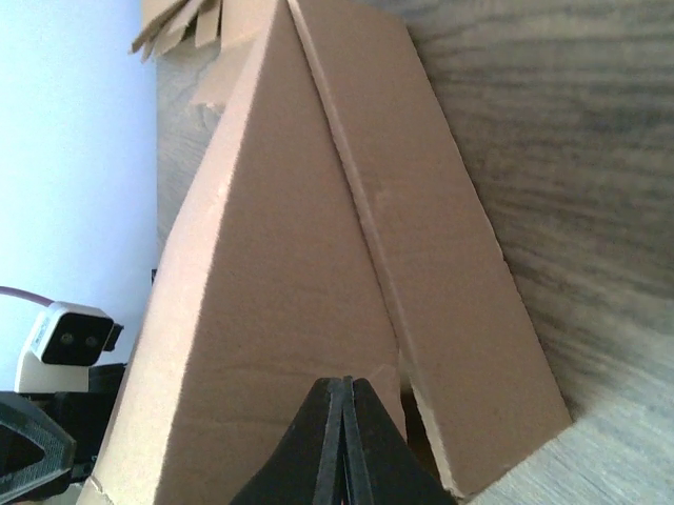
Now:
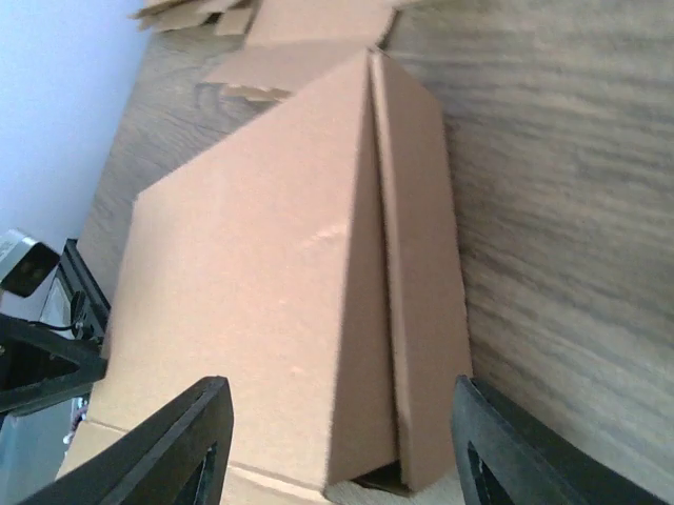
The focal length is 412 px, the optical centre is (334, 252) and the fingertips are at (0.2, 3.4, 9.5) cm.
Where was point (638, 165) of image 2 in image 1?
[667, 96]
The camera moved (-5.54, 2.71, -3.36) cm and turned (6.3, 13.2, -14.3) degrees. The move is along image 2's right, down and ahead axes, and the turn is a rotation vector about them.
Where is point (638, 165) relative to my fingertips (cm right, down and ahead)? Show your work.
Match in image 1: (667, 96)
Lens distortion: small
Without the rotation = (667, 96) rotated by (-6.3, -13.2, 14.3) degrees = (545, 225)
Shift in x = 545 - 638 = -93 px
Pixels from centre = 545 - 334 = 211 px
Depth = (focal length * move right - pixels from centre * move ahead) / shift = (412 * (-5.54) - 211 * (-3.36)) / (-93) = (-2282.48 - (-708.96)) / (-93) = -1573.52 / (-93) = 16.9 cm
Right of the camera = (x - centre x) * depth / focal length = (638 - 334) * 16.9 / 412 = 12.5 cm
Down from the camera = (y - centre y) * depth / focal length = (165 - 252) * 16.9 / 412 = -3.6 cm
Offset = (right, down, depth) - fingertips = (12.5, -3.6, 16.9) - (0.2, 3.4, 9.5) = (12.3, -7.0, 7.4) cm
Between the fingers? no
